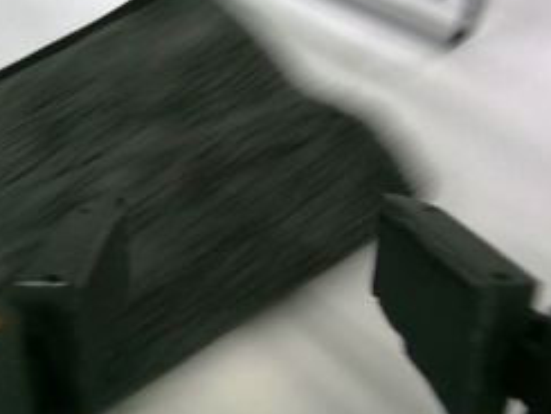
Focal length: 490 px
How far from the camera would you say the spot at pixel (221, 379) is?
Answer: 5.6 inches
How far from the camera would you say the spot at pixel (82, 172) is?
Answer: 6.9 inches
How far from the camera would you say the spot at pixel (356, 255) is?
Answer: 6.2 inches
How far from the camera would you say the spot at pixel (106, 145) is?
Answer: 7.2 inches
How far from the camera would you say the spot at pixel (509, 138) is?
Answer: 7.0 inches
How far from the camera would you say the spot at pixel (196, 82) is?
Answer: 7.8 inches
